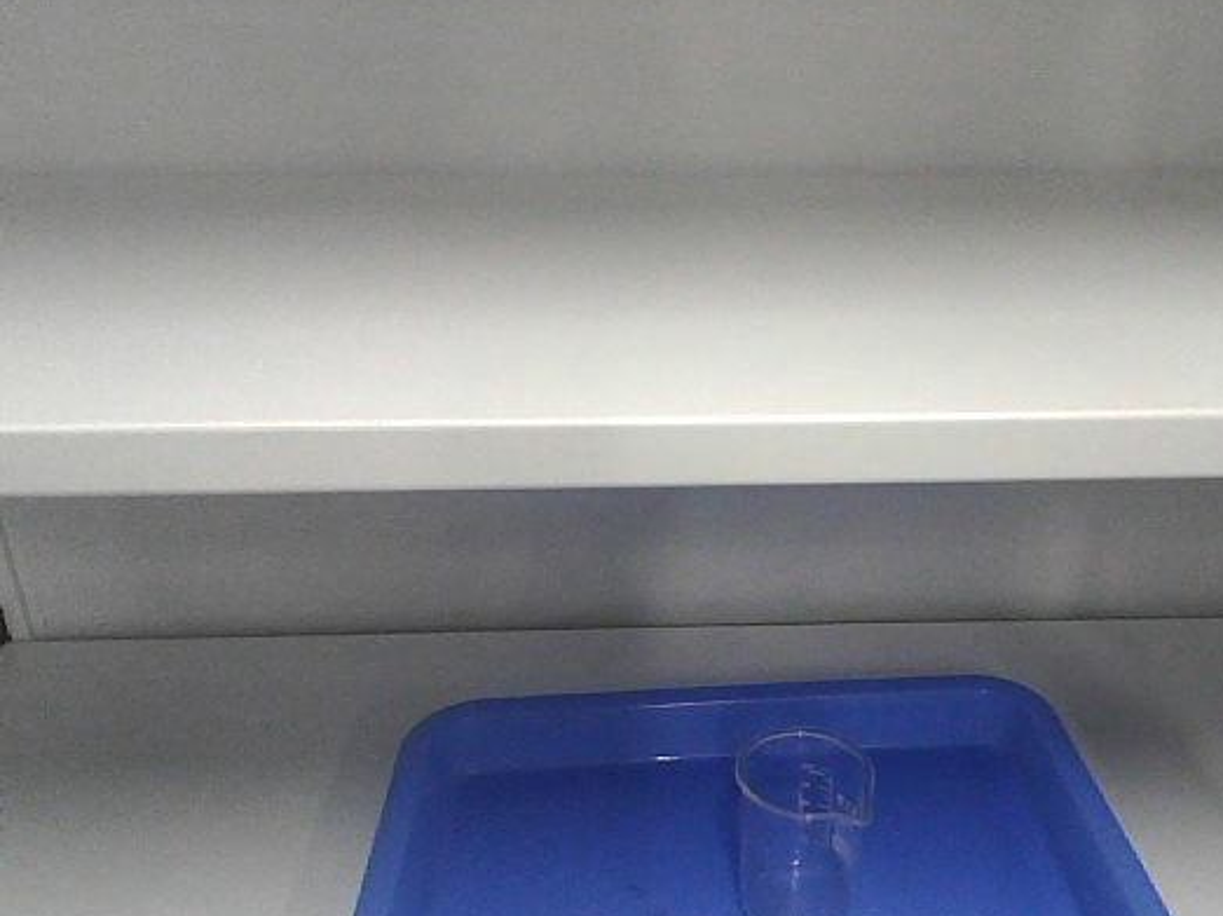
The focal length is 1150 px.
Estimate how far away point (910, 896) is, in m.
0.522
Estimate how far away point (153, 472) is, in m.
0.292
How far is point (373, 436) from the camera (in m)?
0.290
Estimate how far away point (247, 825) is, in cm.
56.5
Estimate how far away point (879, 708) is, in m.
0.609
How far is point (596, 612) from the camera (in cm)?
73.7
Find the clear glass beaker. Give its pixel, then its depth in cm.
(797, 863), 52.8 cm
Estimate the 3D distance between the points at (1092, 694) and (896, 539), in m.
0.150
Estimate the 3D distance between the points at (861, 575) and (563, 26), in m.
0.361
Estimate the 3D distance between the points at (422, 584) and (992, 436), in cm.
50.1
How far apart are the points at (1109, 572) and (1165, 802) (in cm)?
19.2
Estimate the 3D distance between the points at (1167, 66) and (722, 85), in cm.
23.7
